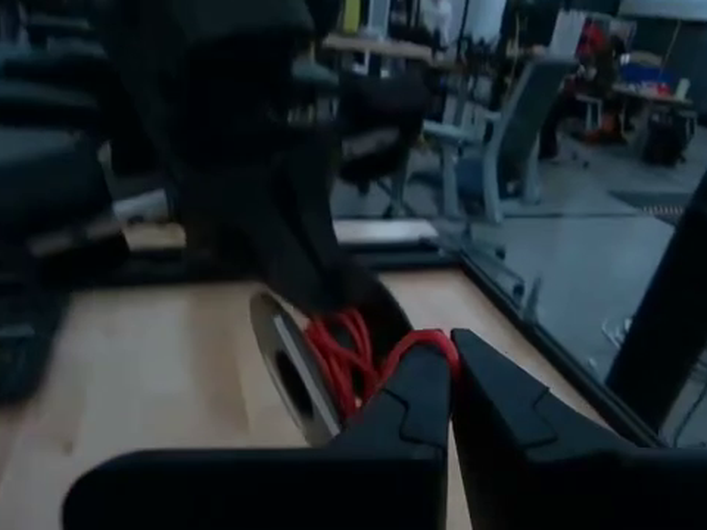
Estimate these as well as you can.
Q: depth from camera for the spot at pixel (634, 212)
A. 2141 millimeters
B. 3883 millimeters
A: B. 3883 millimeters
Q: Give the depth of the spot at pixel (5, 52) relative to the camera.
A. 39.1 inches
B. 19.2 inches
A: A. 39.1 inches
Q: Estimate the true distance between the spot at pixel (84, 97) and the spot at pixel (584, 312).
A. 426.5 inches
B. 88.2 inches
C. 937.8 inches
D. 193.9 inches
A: B. 88.2 inches
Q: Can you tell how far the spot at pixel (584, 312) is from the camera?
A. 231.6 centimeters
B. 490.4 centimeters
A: A. 231.6 centimeters
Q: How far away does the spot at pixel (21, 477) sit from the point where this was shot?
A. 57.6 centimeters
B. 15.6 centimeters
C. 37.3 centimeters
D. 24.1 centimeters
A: C. 37.3 centimeters
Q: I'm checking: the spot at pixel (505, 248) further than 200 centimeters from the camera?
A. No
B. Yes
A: B. Yes
